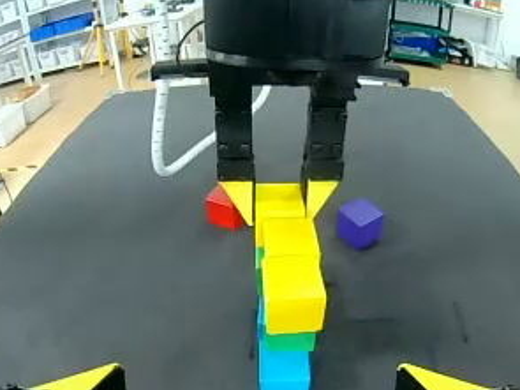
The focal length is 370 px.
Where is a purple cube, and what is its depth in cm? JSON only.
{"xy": [358, 217], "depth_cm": 32.1}
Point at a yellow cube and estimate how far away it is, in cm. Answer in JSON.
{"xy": [291, 277], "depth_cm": 19.0}
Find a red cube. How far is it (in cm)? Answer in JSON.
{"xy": [221, 212], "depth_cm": 34.5}
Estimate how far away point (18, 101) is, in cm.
247.1
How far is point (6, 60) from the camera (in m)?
3.400
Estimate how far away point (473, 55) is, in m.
3.649
